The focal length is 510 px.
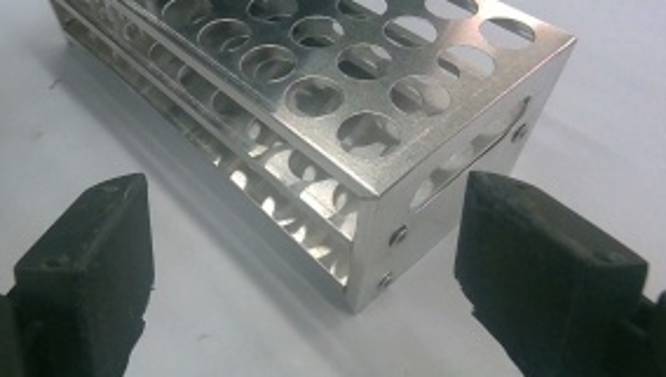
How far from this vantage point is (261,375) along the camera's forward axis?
17.9 centimetres

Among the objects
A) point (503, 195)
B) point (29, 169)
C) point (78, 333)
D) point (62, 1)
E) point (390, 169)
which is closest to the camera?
point (78, 333)

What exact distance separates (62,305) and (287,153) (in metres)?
0.125

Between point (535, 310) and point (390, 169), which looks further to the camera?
point (390, 169)

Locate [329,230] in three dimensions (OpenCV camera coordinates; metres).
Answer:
(-0.002, 0.014, 0.170)

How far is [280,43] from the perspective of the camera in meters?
0.178

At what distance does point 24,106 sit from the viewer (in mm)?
262

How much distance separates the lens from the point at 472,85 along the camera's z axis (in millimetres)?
168

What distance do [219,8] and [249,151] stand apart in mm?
56

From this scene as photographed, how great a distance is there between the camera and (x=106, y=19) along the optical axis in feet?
0.761

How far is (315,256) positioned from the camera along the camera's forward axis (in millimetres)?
195

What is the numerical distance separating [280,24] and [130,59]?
8.3cm

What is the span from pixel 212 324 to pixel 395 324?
0.069 meters

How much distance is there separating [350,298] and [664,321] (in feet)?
0.416

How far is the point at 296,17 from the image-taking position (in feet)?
0.614

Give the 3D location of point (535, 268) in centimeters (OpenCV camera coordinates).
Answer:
(3.2, 1.3, 8.4)

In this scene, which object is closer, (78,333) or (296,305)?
(78,333)

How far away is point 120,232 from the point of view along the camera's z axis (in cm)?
8.1

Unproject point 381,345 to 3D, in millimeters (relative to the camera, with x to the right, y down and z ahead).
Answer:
(17, 58, 188)

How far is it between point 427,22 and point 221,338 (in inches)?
5.41

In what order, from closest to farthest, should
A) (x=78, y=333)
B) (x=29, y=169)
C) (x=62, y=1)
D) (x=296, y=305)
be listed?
(x=78, y=333) → (x=296, y=305) → (x=29, y=169) → (x=62, y=1)

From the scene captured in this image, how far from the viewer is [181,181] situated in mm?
233

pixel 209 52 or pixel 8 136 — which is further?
pixel 8 136
